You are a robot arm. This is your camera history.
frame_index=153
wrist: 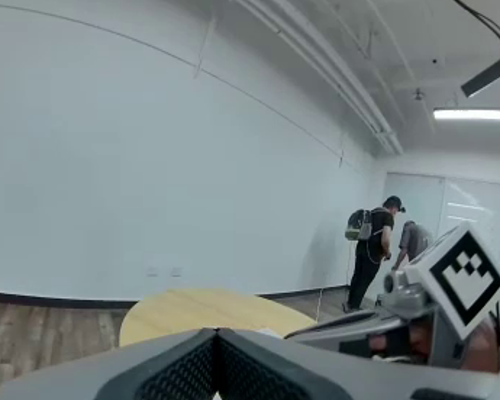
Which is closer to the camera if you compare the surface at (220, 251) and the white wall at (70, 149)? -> white wall at (70, 149)
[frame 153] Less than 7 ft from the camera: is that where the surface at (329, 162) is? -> no
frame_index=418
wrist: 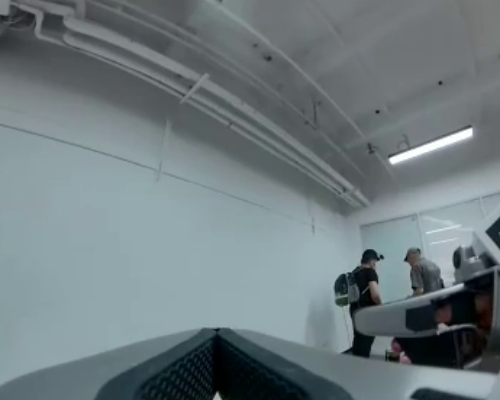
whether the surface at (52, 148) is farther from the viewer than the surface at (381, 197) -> no
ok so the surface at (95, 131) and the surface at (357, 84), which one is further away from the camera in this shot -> surface at (357, 84)
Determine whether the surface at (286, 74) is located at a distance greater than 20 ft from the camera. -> no
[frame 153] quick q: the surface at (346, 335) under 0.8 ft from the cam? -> yes
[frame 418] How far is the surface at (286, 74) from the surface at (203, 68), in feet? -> 3.5
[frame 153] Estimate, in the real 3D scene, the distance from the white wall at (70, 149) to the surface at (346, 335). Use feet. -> 5.6
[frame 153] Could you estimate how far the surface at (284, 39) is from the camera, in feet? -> 6.3
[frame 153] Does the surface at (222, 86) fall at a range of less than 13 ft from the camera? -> yes
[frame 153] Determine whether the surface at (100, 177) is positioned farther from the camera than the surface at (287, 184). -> no
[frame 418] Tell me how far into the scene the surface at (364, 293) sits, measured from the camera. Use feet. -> 8.2
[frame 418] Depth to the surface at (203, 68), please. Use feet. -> 7.9
